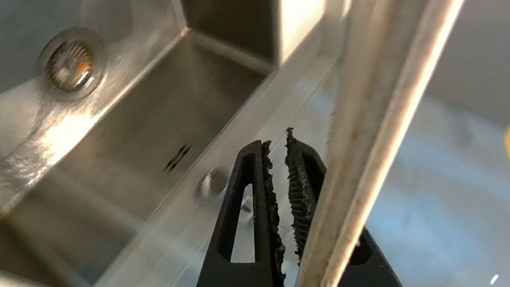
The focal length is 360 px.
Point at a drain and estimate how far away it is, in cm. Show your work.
Location: (72, 57)
Edges: (65, 30), (81, 98)
Apparent size = sqrt((81 - 65)^2 + (98 - 30)^2) = 70 px
Real size: about 11.0 cm
Distance from the camera = focal length * real size / apparent size = 360 * 11.0 / 70 = 56.6 cm
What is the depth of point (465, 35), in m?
0.599
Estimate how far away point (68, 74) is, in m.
0.557
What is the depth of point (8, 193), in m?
0.554
